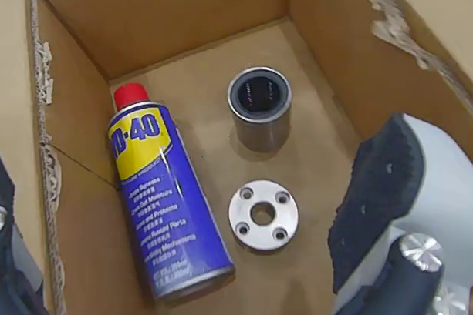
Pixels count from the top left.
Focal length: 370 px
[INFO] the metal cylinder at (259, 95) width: 5 cm
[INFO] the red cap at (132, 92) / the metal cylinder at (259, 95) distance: 12 cm
